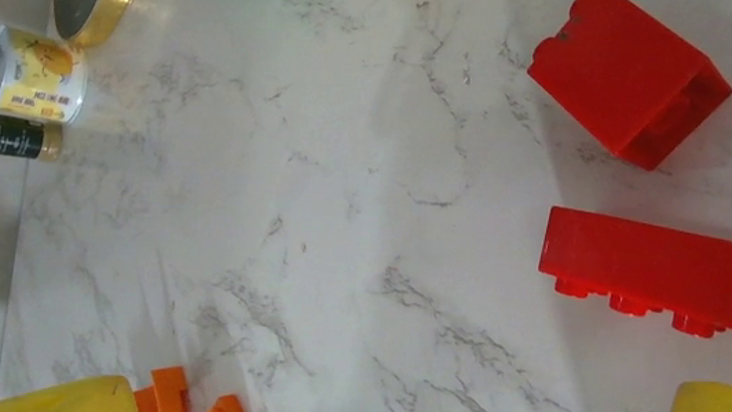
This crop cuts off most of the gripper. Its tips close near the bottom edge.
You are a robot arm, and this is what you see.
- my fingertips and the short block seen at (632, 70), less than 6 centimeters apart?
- no
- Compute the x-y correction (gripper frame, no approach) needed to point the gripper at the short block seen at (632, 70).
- right: 5.9 centimeters / up: 4.3 centimeters
